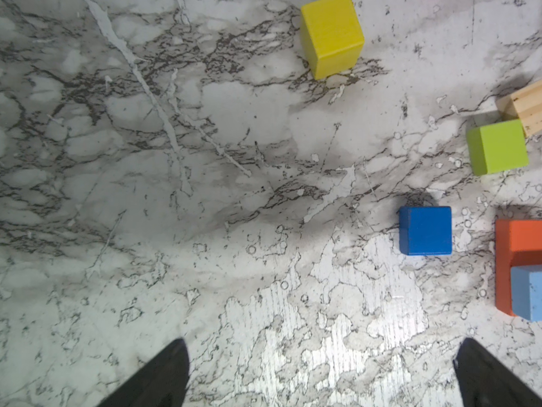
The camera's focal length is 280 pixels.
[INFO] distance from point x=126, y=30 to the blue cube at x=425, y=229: 23 centimetres
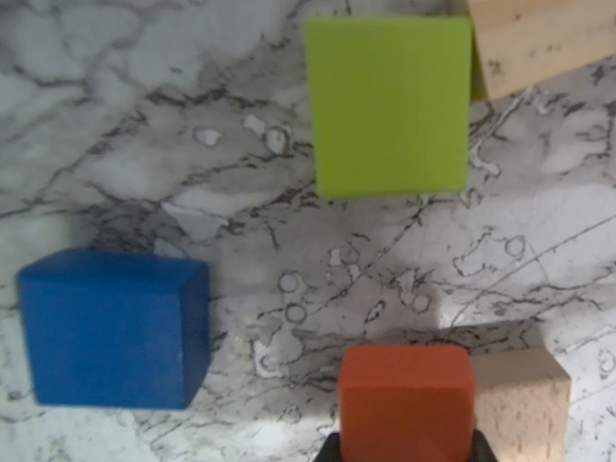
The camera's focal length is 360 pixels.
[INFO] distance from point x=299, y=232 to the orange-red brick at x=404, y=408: 4 centimetres
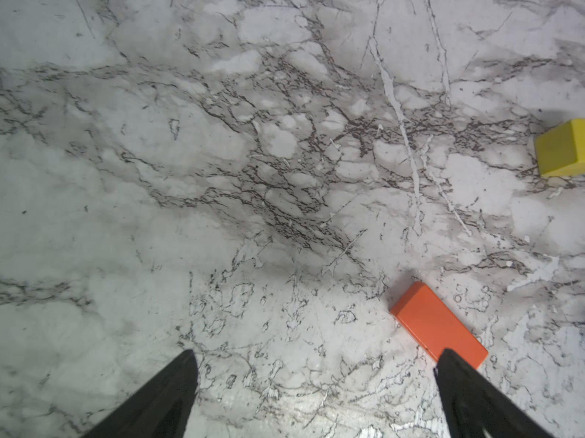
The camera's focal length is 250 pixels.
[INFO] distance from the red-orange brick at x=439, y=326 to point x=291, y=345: 10 centimetres
